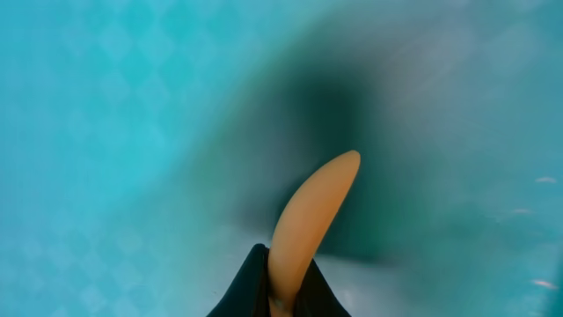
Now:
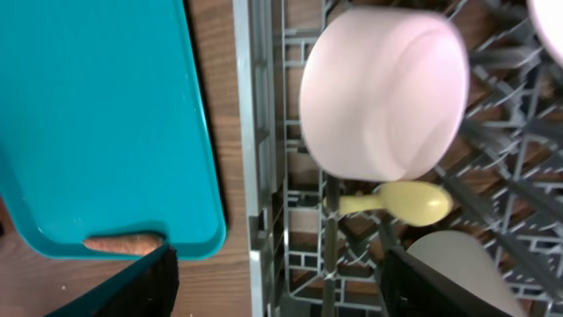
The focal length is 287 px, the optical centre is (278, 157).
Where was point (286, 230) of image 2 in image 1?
out of view
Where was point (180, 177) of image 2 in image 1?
out of view
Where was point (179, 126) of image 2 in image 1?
out of view
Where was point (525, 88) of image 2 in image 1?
out of view
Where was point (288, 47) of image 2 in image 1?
out of view
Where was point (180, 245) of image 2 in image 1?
out of view
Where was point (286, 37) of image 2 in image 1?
out of view
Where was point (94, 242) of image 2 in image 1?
out of view
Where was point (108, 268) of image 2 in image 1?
out of view
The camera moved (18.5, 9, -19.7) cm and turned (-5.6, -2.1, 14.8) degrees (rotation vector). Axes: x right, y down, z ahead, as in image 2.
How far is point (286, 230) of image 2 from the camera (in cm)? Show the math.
In image 1: out of view, so can't triangulate
Estimated depth ≈ 30.2 cm
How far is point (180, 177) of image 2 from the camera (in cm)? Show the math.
In image 1: out of view, so can't triangulate
Estimated depth ≈ 32.5 cm
